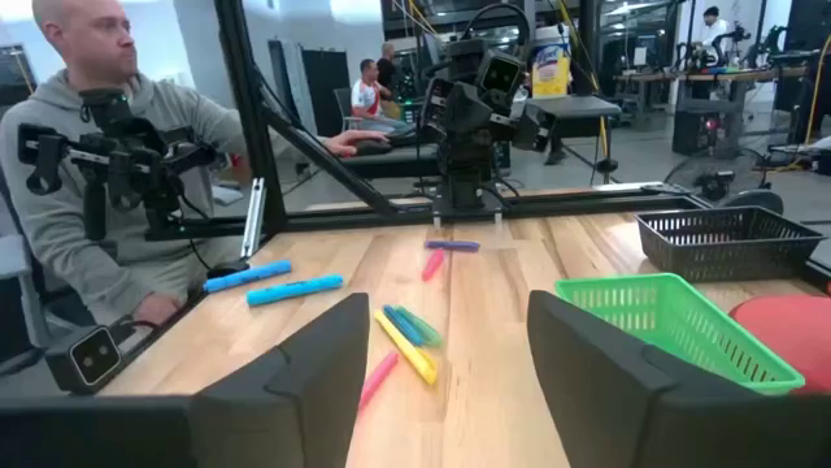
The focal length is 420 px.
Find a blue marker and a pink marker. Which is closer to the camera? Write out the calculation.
Blue marker: pixel (292, 290), depth ≈ 53.8 cm
Pink marker: pixel (379, 375), depth ≈ 37.6 cm
Compare the depths: 37.6 < 53.8
Closer to the camera: pink marker
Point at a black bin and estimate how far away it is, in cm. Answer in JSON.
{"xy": [725, 245], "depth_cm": 45.1}
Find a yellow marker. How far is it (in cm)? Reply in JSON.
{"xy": [425, 365], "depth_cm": 37.2}
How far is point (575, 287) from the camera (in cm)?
39.2
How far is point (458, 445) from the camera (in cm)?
30.1
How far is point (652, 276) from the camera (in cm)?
38.9
